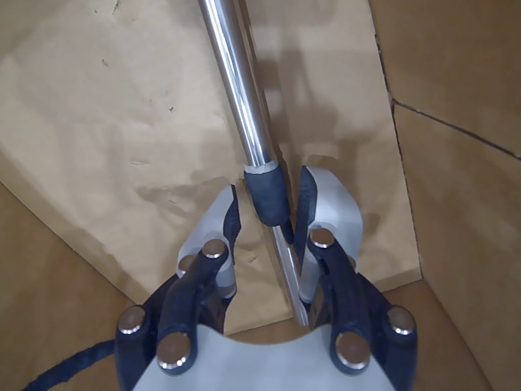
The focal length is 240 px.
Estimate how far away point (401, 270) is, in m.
0.18
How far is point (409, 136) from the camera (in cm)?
11.7
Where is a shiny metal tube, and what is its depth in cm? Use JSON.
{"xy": [228, 61], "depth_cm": 9.7}
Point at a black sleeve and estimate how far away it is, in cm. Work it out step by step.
Location: (268, 197)
Endpoints: (253, 201), (286, 194)
Span in pixels = √((286 − 253)² + (201 − 194)²) = 34 px
Real span ≈ 1.8 cm
Distance = focal length × real span / span in pixels = 240 × 1.8 / 34 = 12.7 cm
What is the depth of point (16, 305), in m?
0.12
